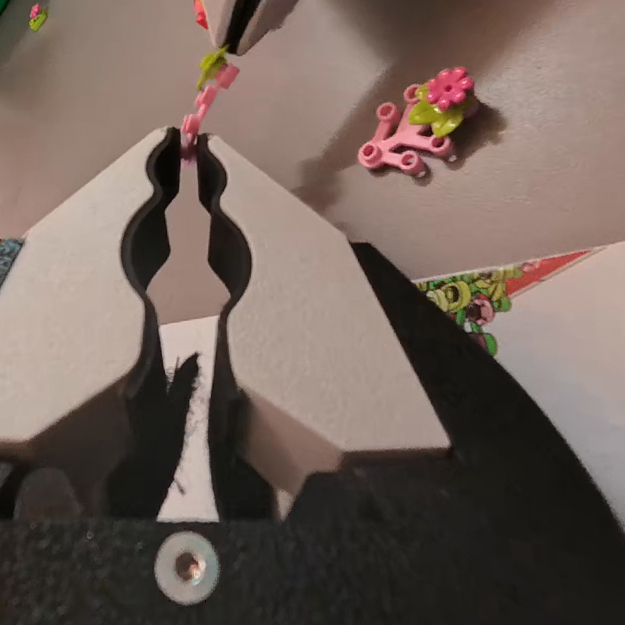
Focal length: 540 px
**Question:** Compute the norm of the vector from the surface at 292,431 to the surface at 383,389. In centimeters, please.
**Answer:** 1.4

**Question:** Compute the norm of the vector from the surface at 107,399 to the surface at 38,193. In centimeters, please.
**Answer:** 23.0

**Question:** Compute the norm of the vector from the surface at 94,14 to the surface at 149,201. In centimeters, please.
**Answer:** 23.5

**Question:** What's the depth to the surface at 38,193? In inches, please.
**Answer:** 10.0

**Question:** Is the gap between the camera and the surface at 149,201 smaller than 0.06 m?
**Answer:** No

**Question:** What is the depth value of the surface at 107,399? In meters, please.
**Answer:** 0.068

